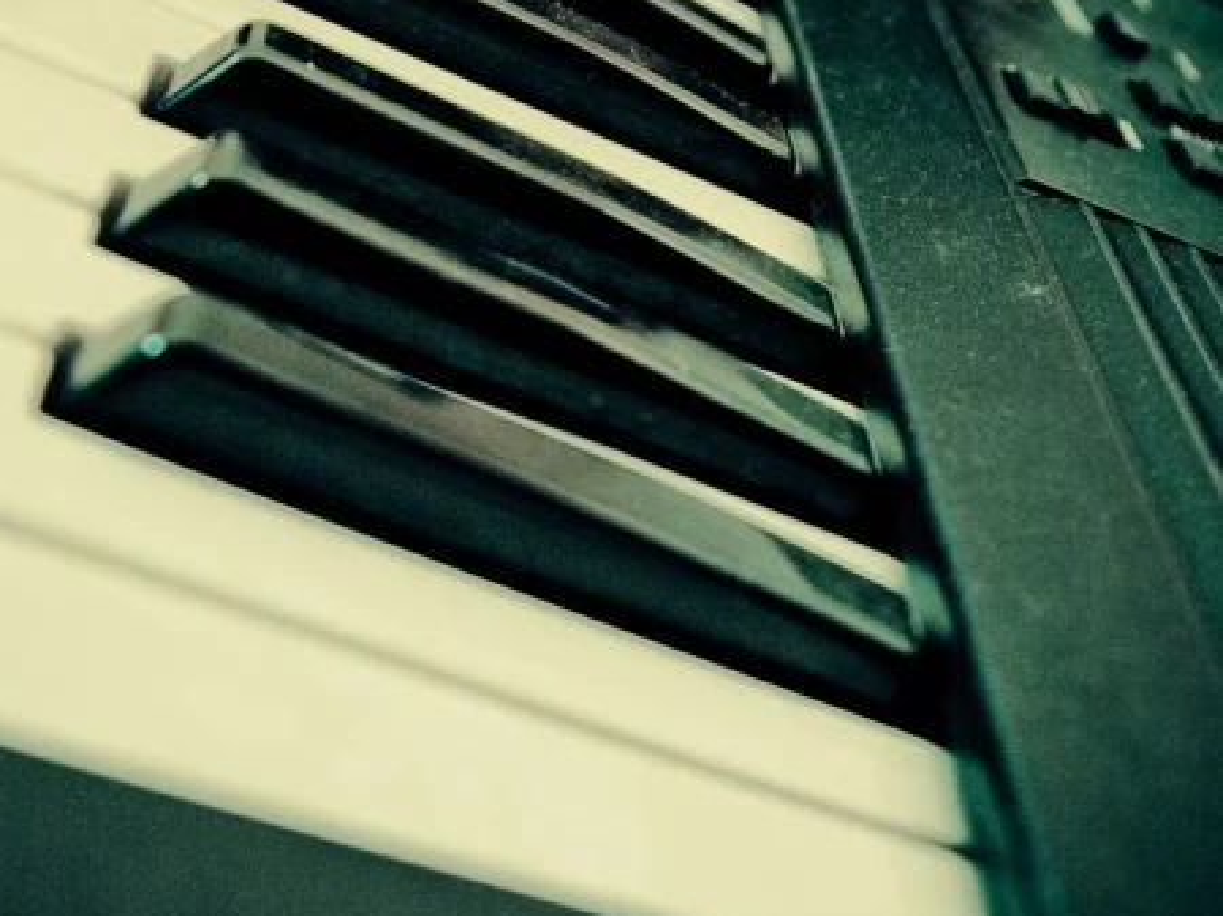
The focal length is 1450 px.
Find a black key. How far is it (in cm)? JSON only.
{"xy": [495, 493], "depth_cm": 12.2}
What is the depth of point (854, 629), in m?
0.128
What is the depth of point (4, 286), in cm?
11.8
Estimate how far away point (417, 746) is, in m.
0.107
